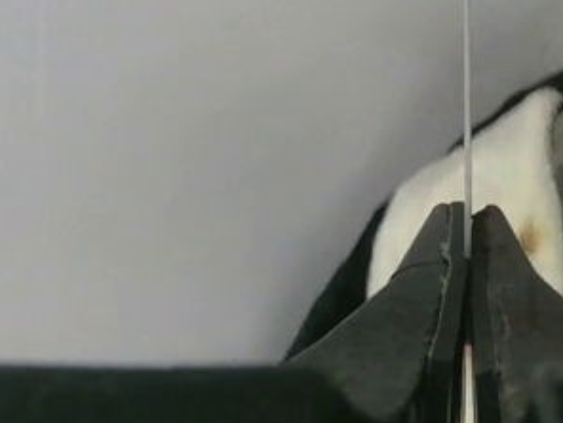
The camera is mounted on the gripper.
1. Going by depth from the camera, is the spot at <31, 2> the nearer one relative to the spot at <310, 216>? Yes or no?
yes
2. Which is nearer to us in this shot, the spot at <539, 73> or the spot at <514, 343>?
the spot at <514, 343>
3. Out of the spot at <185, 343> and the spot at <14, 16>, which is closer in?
the spot at <14, 16>
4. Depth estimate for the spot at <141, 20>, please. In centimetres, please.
30.9 centimeters
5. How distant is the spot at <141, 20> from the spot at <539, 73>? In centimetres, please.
19.4 centimeters
